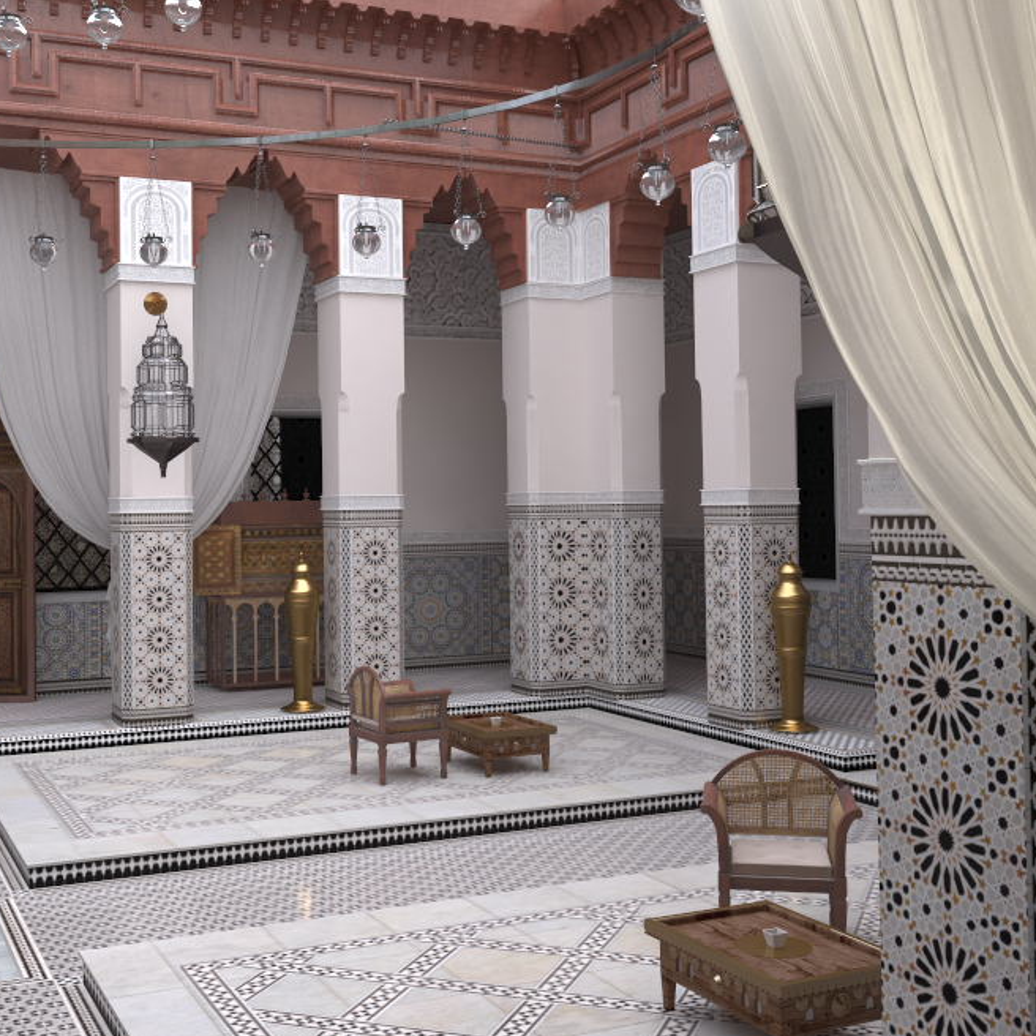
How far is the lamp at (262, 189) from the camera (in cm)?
396.3
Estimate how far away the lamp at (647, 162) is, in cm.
320.6
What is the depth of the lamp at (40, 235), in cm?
396.5
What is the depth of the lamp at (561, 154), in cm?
352.6
